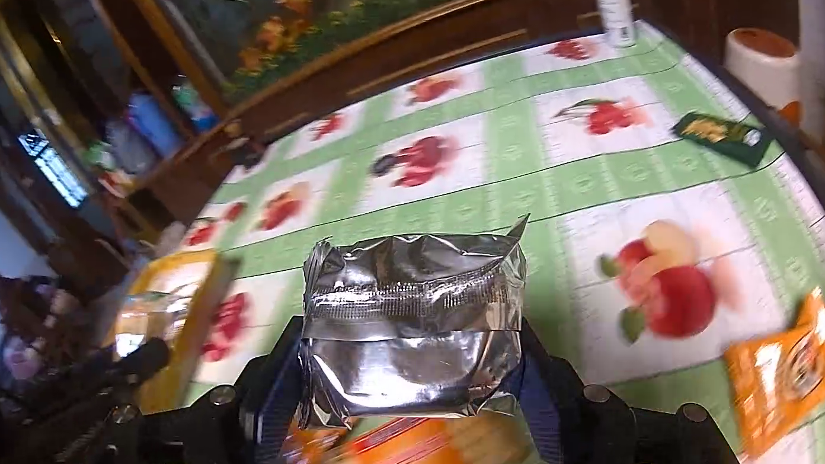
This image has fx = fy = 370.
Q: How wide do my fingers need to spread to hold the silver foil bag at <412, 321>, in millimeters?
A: ~64mm
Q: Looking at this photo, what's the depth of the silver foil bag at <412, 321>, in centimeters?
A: ~10.0cm
